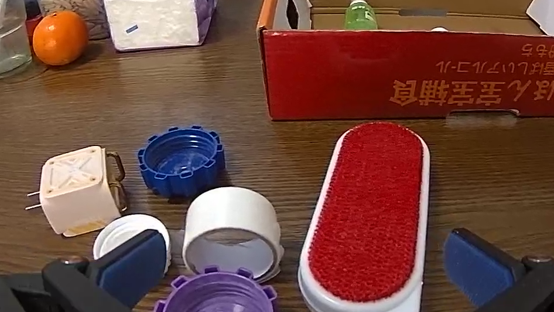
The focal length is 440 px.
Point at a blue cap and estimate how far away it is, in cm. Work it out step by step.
Location: (180, 158)
Endpoints: (140, 170), (224, 155)
Span in pixels = √((224 − 140)² + (170 − 155)²) = 85 px
Actual span ≈ 5.3 cm
Depth = focal length × actual span / span in pixels = 440 × 5.3 / 85 = 27.4 cm
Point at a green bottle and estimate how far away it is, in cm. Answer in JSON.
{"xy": [361, 15], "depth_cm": 41.7}
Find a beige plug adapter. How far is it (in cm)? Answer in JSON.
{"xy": [77, 188], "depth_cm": 21.9}
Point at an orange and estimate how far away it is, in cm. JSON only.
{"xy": [59, 39], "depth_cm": 40.5}
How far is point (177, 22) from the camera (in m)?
0.429
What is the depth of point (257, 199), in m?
0.203
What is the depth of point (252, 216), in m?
0.193
